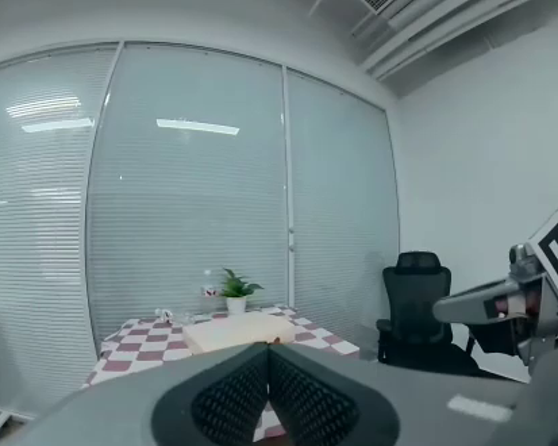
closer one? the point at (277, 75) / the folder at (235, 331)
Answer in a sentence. In the depth comparison of the point at (277, 75) and the folder at (235, 331), the closer one is the folder at (235, 331).
